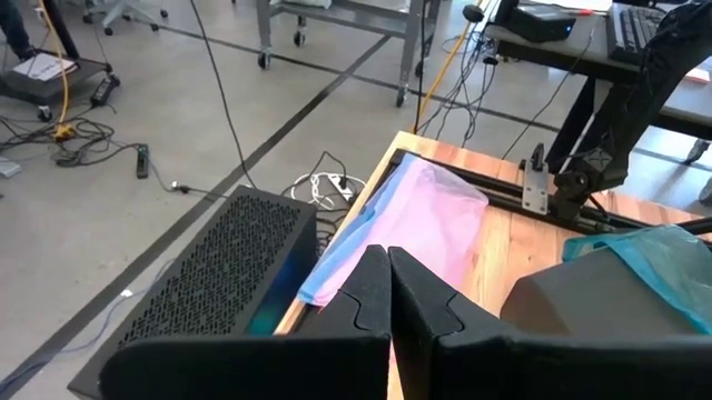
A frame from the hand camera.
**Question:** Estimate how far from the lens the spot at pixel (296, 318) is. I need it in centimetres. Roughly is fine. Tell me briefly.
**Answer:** Looks like 54 cm.

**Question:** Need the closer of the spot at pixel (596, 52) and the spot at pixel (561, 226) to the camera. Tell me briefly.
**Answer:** The spot at pixel (561, 226) is closer to the camera.

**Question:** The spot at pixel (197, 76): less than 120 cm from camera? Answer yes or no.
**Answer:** no

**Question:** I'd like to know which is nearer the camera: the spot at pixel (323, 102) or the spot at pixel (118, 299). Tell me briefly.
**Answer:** The spot at pixel (118, 299) is closer.

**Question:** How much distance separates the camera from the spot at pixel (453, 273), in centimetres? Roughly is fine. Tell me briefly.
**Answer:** Approximately 60 cm.

